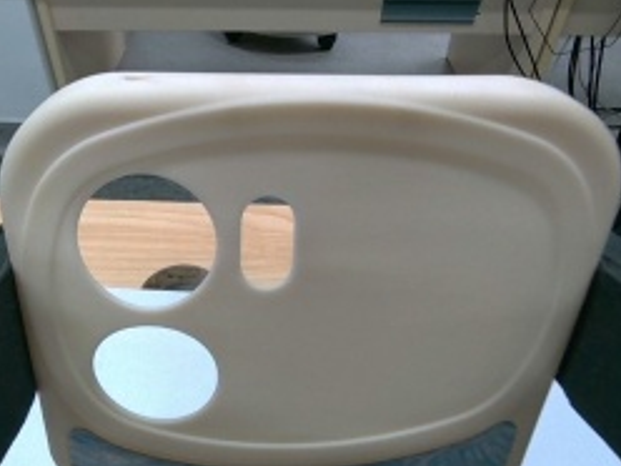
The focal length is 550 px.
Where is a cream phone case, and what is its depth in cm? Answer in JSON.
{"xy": [336, 281], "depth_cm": 7.6}
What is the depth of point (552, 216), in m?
0.072
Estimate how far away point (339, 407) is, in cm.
8.3
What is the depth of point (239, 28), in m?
1.301
